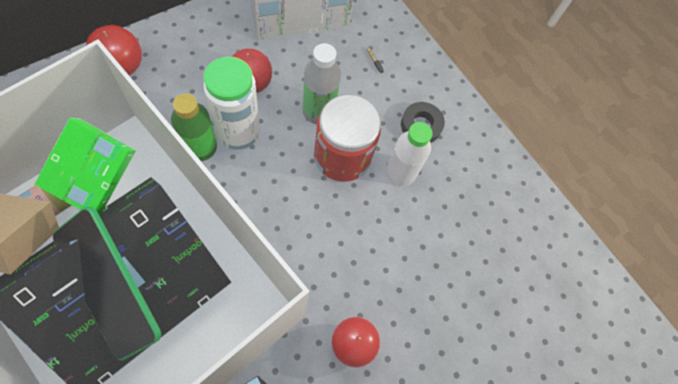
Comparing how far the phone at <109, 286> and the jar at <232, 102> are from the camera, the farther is the jar.
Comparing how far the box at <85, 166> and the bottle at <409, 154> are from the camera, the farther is the bottle.
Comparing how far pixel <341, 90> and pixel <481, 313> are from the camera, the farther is pixel <341, 90>.
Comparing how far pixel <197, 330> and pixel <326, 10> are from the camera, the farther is pixel <326, 10>.
